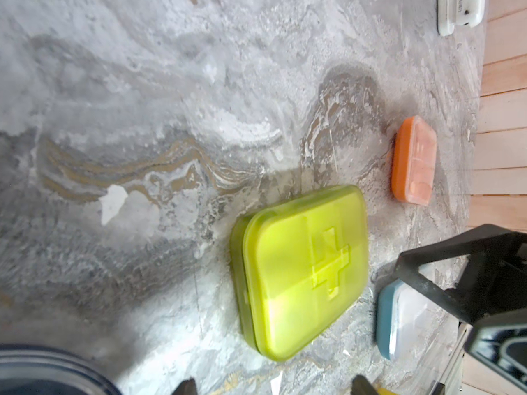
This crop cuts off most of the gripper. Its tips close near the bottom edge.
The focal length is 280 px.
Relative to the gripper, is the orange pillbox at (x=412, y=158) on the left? No
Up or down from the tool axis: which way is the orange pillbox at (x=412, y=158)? In gripper coordinates, pointing straight at the orange pillbox at (x=412, y=158) requires the gripper to move up.
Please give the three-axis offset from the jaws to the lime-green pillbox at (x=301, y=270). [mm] 13 millimeters to the right, 13 millimeters up and 48 millimeters forward to reach the lime-green pillbox at (x=301, y=270).
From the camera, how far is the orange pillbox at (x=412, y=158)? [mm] Approximately 234 millimeters.
